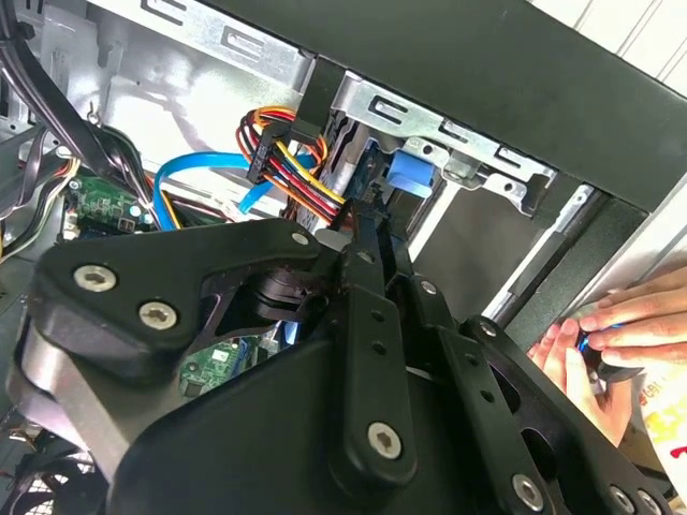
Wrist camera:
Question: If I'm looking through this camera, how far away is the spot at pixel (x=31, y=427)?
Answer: 368 millimeters

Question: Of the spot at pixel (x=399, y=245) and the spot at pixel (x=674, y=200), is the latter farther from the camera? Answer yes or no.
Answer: yes

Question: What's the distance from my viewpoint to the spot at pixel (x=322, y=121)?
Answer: 132 millimeters

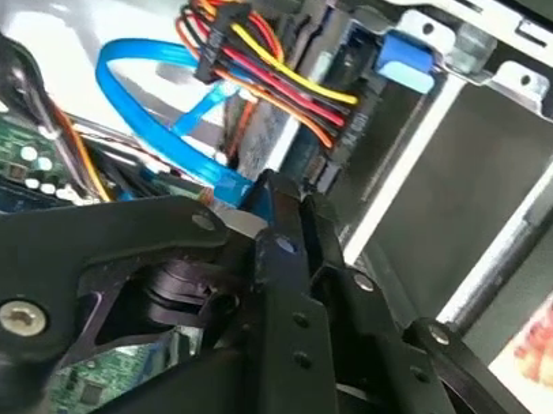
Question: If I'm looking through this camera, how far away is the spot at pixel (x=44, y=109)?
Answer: 238 millimeters

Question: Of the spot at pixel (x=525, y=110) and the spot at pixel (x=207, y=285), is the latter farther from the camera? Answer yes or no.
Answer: no

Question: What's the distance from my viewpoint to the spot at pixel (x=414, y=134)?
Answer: 176 millimeters

